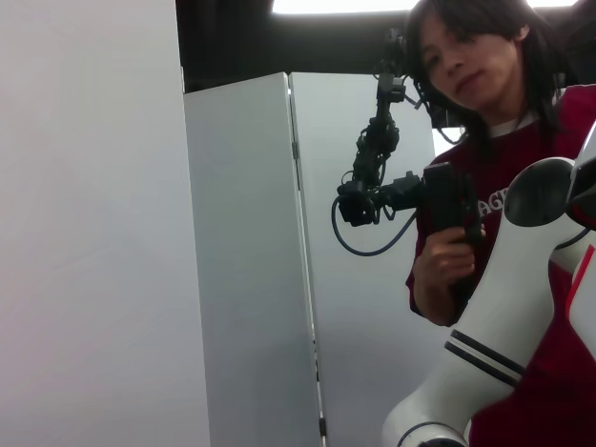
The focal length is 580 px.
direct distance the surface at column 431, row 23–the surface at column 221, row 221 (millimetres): 768
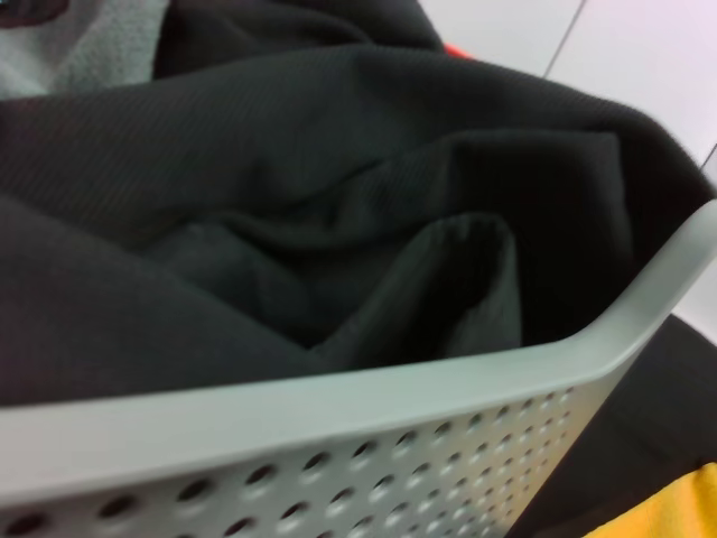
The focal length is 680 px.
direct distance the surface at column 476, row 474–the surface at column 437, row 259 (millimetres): 58
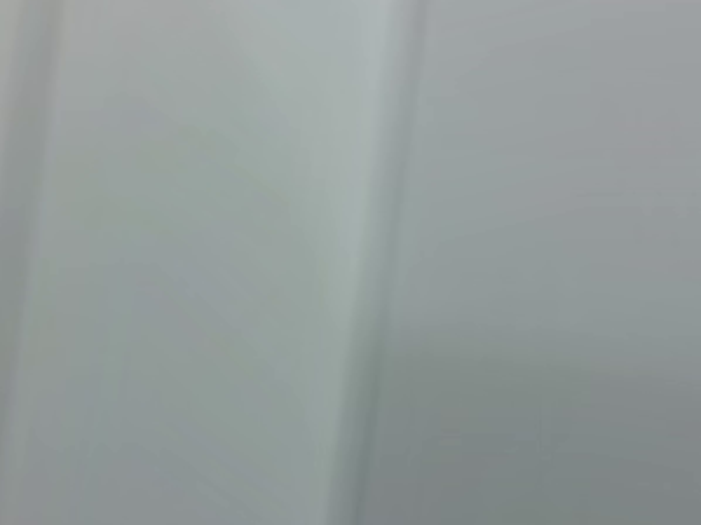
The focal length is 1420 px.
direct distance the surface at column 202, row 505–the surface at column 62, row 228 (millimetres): 202
